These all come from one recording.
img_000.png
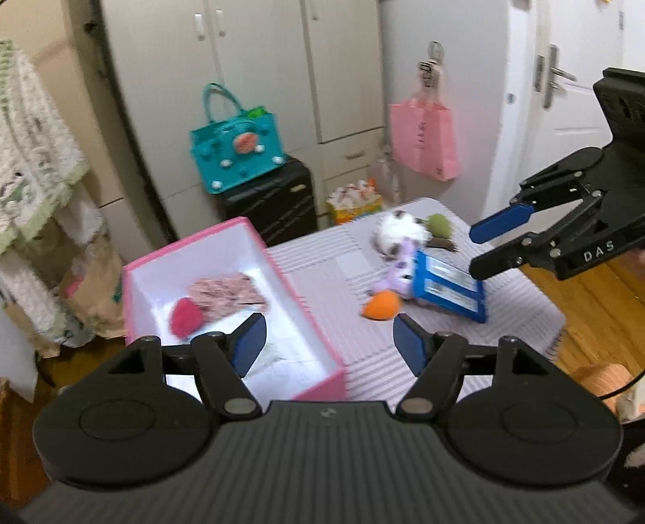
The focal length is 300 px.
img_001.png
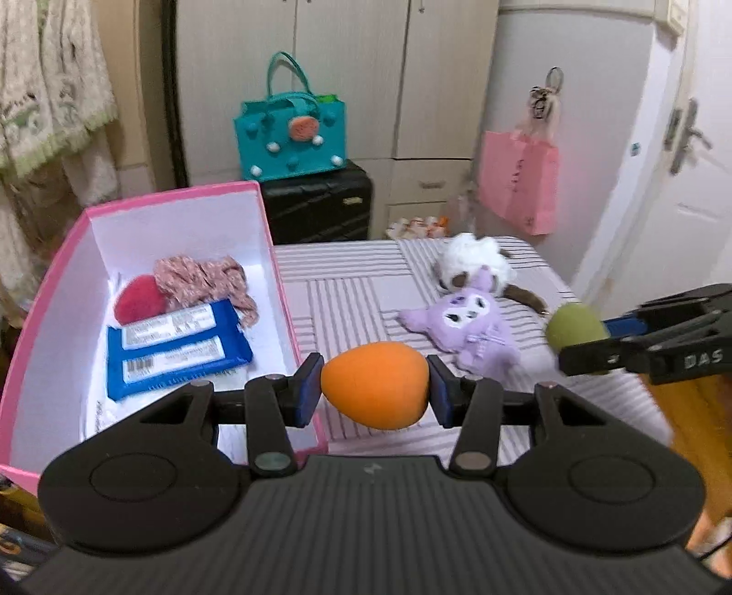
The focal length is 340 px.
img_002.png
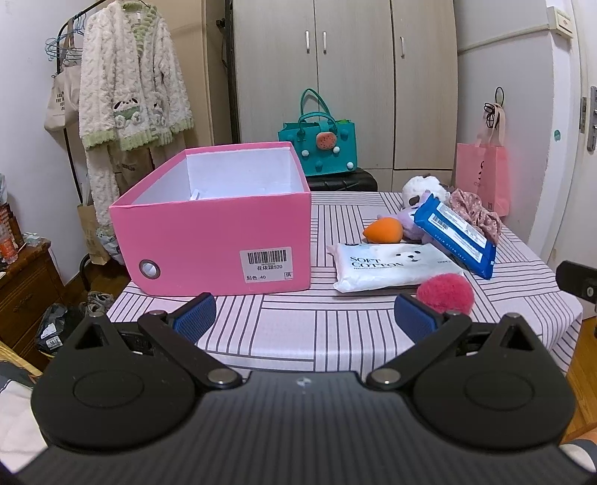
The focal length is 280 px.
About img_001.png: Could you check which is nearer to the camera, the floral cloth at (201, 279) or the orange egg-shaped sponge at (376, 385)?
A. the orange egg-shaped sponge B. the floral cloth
A
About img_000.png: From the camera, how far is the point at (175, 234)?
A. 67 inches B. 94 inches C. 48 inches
C
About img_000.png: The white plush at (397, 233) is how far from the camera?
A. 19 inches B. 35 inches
A
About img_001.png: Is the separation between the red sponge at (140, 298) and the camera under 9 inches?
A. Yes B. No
B
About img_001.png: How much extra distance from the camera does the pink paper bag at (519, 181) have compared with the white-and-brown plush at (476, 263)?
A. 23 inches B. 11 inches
A
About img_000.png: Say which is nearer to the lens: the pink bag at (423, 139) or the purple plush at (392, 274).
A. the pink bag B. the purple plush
B
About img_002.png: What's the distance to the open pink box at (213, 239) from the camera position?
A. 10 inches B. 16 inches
A
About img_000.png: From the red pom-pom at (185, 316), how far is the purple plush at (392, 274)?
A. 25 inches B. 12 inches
B
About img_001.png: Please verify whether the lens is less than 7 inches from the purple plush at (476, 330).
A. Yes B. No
B
